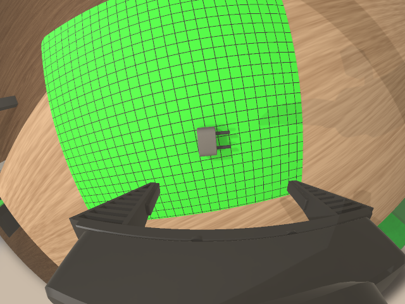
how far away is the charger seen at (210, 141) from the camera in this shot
~21.7 cm.
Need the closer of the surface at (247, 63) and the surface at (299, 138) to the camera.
The surface at (247, 63).
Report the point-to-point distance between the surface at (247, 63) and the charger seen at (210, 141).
~11.1 cm.
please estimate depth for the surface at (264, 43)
~19.6 cm.
